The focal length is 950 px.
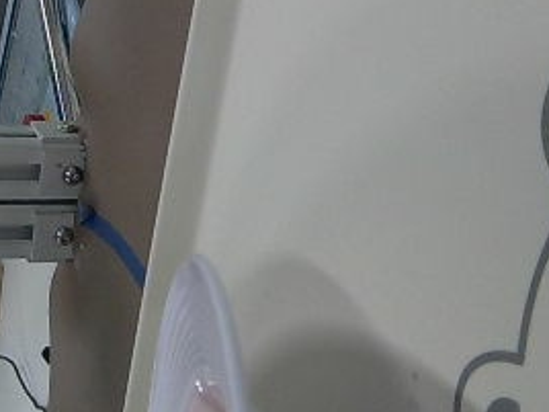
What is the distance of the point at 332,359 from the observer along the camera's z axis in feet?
0.863

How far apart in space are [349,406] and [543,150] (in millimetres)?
96

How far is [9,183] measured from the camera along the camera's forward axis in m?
0.449

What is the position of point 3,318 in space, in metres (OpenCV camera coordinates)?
(-0.332, 0.139, 1.147)

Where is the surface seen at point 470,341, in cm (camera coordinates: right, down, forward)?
(4.2, 2.9, 21.3)

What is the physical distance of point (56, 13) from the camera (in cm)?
78.4

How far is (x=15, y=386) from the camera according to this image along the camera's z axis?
3.515 feet

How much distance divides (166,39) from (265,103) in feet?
0.307

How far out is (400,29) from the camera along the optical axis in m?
0.233

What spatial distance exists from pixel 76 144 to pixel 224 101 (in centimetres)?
15.7

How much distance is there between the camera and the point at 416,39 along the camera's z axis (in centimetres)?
22.7

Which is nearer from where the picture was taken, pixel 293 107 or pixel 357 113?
pixel 357 113

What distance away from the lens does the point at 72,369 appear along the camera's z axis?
485mm

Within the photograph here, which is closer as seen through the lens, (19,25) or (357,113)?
(357,113)

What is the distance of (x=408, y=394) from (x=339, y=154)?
65 mm

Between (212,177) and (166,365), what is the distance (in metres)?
0.070

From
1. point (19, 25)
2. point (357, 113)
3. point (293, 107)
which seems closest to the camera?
point (357, 113)

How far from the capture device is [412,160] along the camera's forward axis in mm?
230

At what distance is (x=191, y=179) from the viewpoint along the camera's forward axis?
1.108ft

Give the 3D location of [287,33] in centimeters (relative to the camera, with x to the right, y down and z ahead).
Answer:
(0.4, -5.2, 28.4)

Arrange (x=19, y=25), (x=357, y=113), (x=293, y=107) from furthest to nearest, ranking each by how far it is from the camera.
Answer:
(x=19, y=25) > (x=293, y=107) > (x=357, y=113)

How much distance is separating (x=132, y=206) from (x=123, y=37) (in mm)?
77
